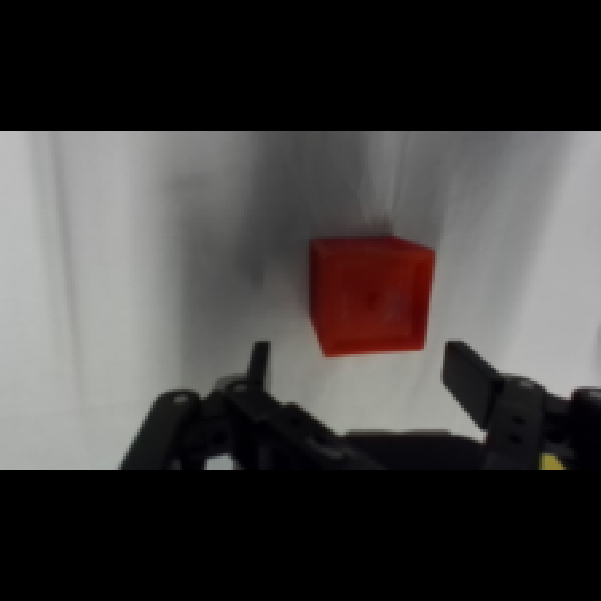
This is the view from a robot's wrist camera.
Query: Let me know how far beyond the red cube at (371, 296) the point at (173, 339) sits along the viewing direction. Reply in plain English.
Result: Approximately 5.1 cm.
Query: Which is the closer of the two, the point at (438, 374) or the point at (116, 199)? Reply in plain English.
Result: The point at (116, 199) is closer to the camera.
Query: Find the depth of the point at (492, 162). Reply in plain English.
Result: Approximately 19.4 cm.
Query: Quick one: depth of the point at (387, 355)? Reply in plain English.
Result: Looks like 22.9 cm.
Query: How far does the camera sit from the point at (266, 250)? Reply in plain English.
Result: It's about 19.8 cm away.
Query: Any idea how far the point at (266, 250) is from the red cube at (371, 296)? Reply in plain English.
Result: roughly 7.3 cm
Query: Depth to the point at (500, 162), please. Reply in plain English.
Result: Maybe 19.5 cm.
Query: What's the 3D distance the point at (438, 374) to the point at (500, 162)? Reply in plain English.
Result: It's about 14.5 cm.
